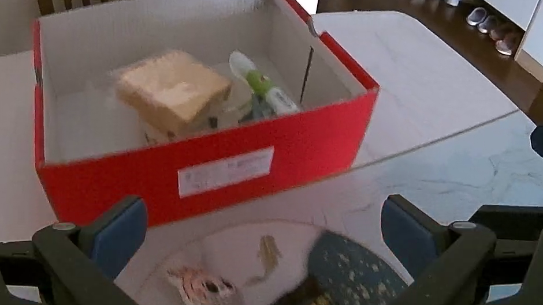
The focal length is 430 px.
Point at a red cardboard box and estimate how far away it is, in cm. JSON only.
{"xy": [211, 173], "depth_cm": 33.3}
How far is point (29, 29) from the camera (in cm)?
114.7
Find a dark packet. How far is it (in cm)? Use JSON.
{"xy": [304, 298], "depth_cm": 29.5}
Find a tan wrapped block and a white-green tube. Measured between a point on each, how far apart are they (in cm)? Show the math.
Tan wrapped block: pixel (171, 88), depth ≈ 38.6 cm
White-green tube: pixel (264, 91), depth ≈ 40.6 cm
Gap in the image plane ≈ 8.4 cm
Depth gap = 40.6 - 38.6 = 2.0 cm
Straight-line distance = √(gap in the image plane² + depth gap²) = √(8.4² + 2.0²) = 8.6 cm
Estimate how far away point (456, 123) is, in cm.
49.6
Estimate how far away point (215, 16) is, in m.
0.490
